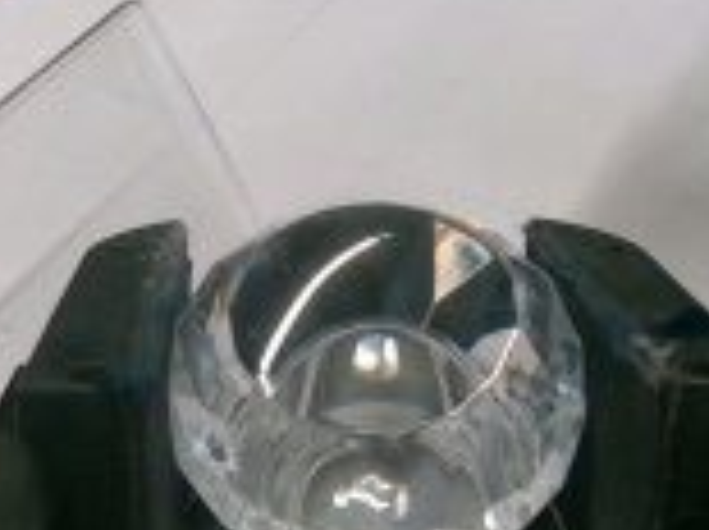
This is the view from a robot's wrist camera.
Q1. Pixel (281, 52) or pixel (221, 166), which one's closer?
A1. Pixel (221, 166)

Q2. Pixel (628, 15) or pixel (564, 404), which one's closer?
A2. Pixel (564, 404)

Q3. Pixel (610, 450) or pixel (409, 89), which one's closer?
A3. Pixel (610, 450)

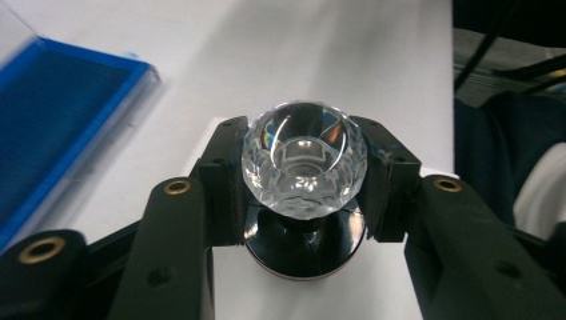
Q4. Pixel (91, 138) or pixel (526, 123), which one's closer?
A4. Pixel (91, 138)

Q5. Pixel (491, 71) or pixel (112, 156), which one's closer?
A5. Pixel (112, 156)

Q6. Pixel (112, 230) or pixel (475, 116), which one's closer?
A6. Pixel (112, 230)

